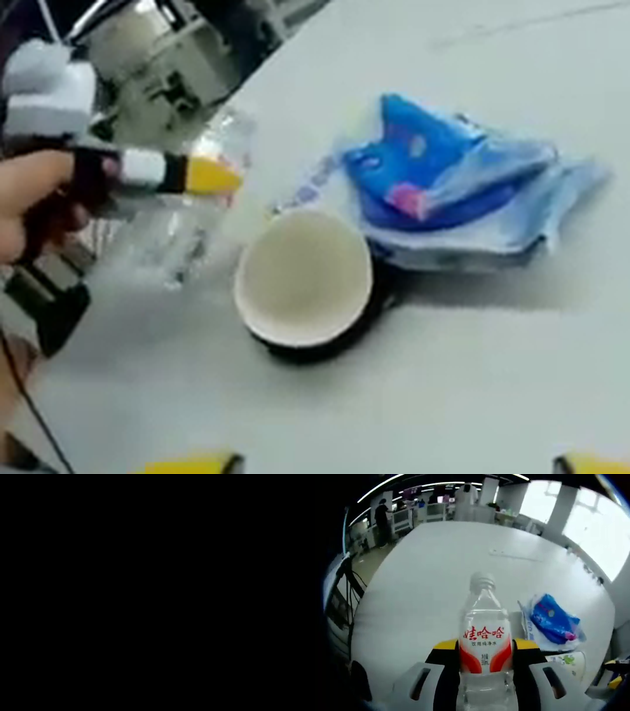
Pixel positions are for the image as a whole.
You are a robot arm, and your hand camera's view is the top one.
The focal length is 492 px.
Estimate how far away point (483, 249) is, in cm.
24.3
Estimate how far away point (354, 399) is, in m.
0.252
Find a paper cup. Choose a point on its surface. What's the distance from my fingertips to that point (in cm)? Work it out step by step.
Where the fingertips would meet: at (431, 444), depth ≈ 12.8 cm
Paper cup: at (303, 280), depth ≈ 27.1 cm
Forward = object depth − fingertip depth = 27.1 − 12.8 = 14.3 cm
Right of the fingertips ≈ -6.0 cm
Down from the fingertips ≈ -3.5 cm
Total distance = √(forward² + right² + down²) = √(14.3² + (-6.0)² + (-3.5)²) = 15.9 cm
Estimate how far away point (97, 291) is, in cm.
53.6
